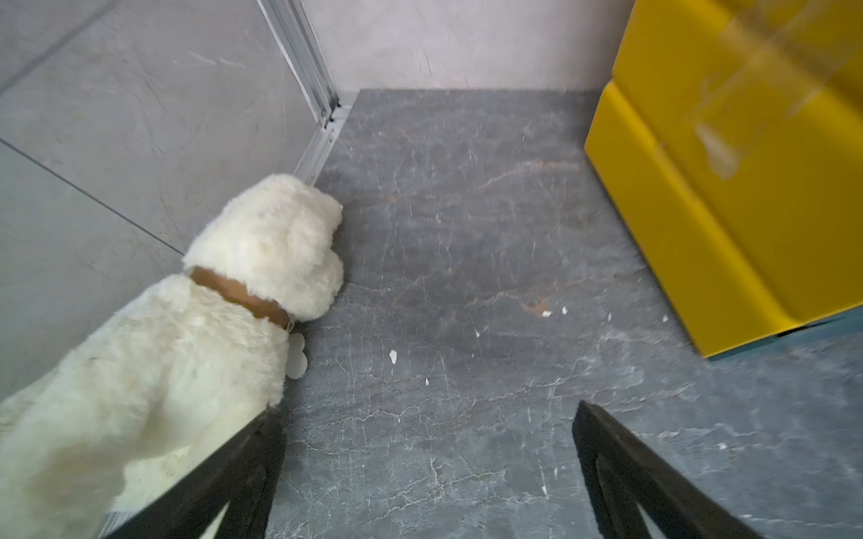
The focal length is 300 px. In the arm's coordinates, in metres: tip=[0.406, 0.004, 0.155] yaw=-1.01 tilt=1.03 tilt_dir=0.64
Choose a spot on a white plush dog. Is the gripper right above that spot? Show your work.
White plush dog: at (233, 303)
Spot straight below the gripper: (458, 445)
Gap right in the image ≈ -0.137 m
Gap up in the image ≈ 0.074 m
Image right, in the arm's axes = (cos(yaw), sin(yaw)) = (cos(-1.01), sin(-1.01)) = (0.532, -0.847)
Image up, in the arm's axes = (-sin(yaw), cos(yaw)) = (0.847, 0.532)
Move = gap right × image right + gap up × image up = -0.137 × (0.532, -0.847) + 0.074 × (0.847, 0.532) = (-0.010, 0.155) m
Target = tip + move = (0.406, 0.004) + (-0.010, 0.155) = (0.396, 0.159) m
Distance to move = √((-0.010)² + 0.155²) = 0.155 m
Lined up (within 0.02 m)? 0.155 ≥ 0.02, so no
